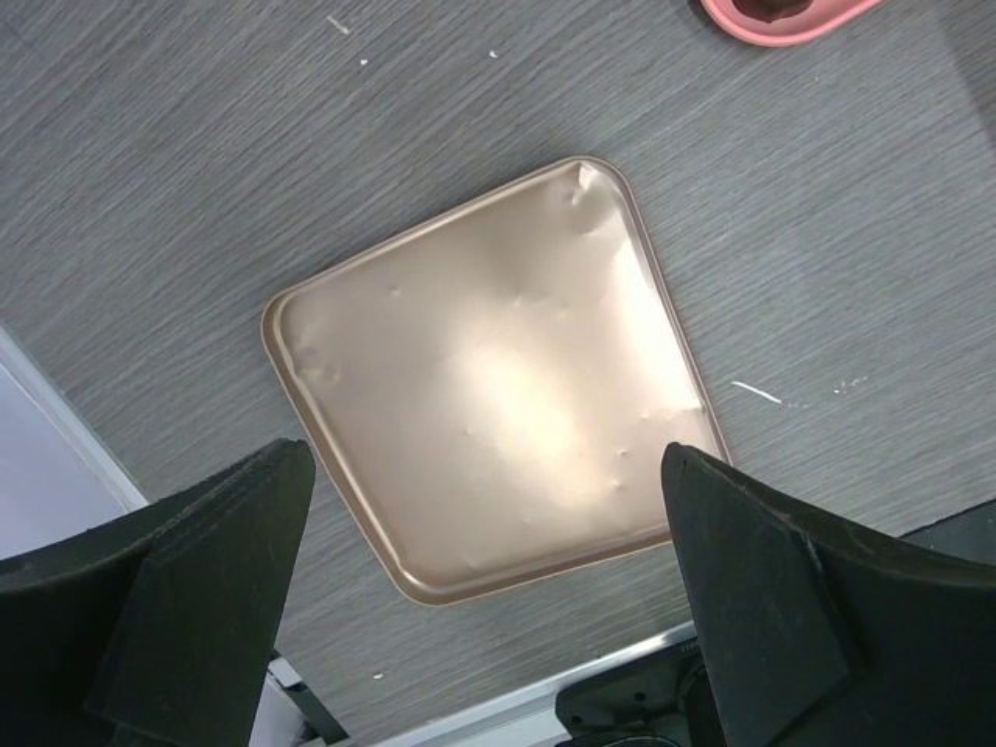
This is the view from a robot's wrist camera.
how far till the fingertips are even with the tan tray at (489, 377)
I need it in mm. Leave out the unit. 107
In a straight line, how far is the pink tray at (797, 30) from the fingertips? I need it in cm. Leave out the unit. 20.1
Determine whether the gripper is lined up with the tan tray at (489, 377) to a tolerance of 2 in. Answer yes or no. No.
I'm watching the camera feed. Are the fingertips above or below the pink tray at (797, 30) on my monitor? Below.
